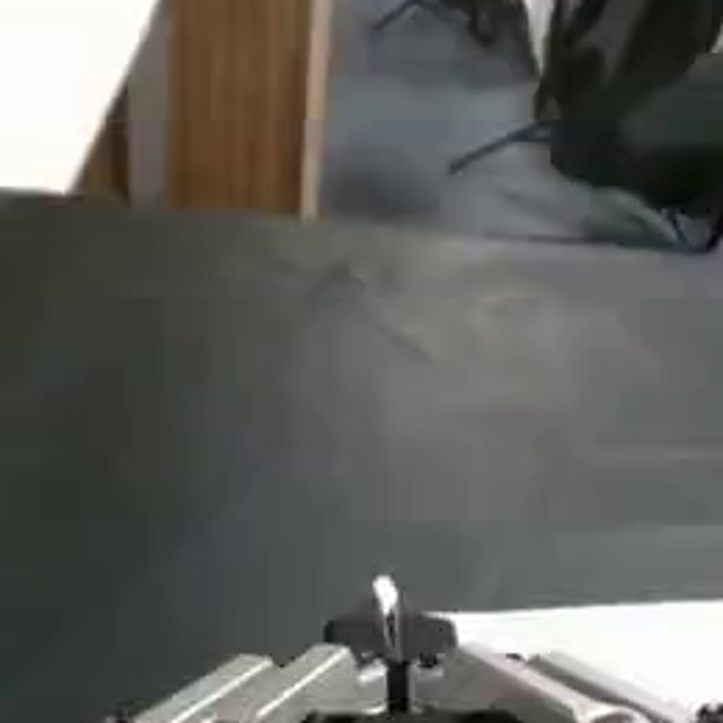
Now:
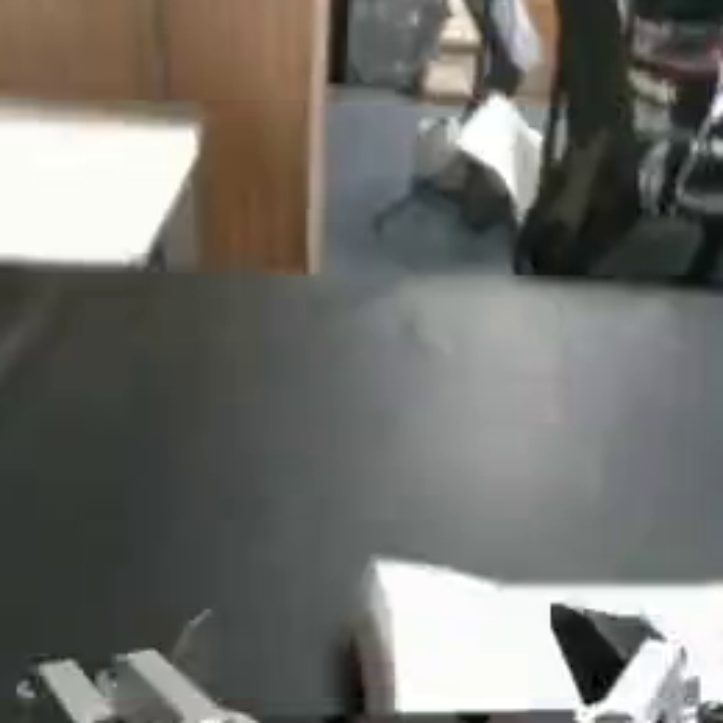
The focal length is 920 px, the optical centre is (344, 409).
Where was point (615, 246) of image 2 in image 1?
[661, 91]
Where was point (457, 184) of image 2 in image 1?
out of view
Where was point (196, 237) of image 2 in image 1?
[169, 71]
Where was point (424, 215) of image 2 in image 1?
[425, 23]
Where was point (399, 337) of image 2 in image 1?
[462, 364]
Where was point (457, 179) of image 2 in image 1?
out of view
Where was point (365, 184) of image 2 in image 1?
out of view
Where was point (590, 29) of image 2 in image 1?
out of view
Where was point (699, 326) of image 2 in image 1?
out of view
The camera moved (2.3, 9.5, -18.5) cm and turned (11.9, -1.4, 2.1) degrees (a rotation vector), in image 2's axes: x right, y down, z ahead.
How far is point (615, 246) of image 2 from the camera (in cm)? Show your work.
Match in image 1: (661, 91)
Lens distortion: small
Corrected for the turn = (661, 91) rotated by (-11.9, 1.4, -2.1) degrees = (662, 280)
Shift in x = 662 - 615 = 47 px
Pixels from centre = 662 - 344 = 318 px
Depth = (focal length * move right - pixels from centre * move ahead) / shift = (920 * 2.3 - 318 * (-18.5)) / 47 = (2116 - (-5883)) / 47 = 7999 / 47 = 170.2 cm
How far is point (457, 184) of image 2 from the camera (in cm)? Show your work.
Match in image 1: out of view, so can't triangulate
Depth ≈ 390.7 cm
